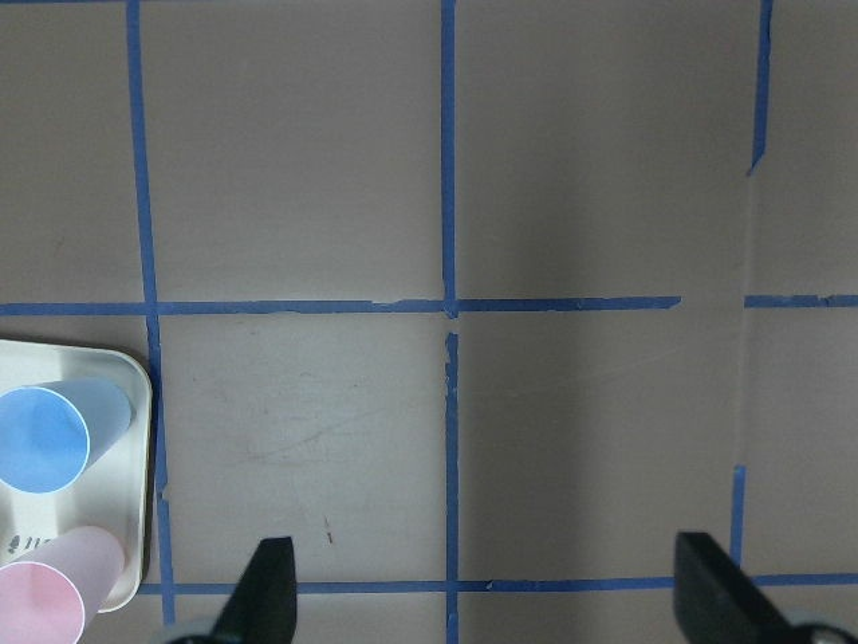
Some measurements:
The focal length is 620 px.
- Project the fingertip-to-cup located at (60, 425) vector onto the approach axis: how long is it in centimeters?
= 32.2
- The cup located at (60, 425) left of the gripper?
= yep
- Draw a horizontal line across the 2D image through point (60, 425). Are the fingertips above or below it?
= below
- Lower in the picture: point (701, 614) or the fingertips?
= point (701, 614)
